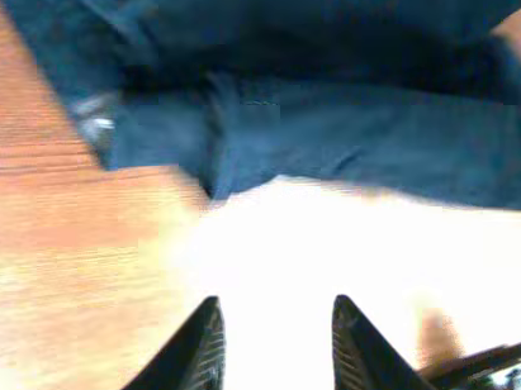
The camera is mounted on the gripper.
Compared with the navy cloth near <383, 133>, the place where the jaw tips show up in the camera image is lower.
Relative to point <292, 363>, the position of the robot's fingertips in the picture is higher.
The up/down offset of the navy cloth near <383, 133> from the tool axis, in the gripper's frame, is 0.03 metres down.
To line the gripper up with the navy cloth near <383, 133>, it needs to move 0.07 metres right.
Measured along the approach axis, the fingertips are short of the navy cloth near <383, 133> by 0.20 metres.
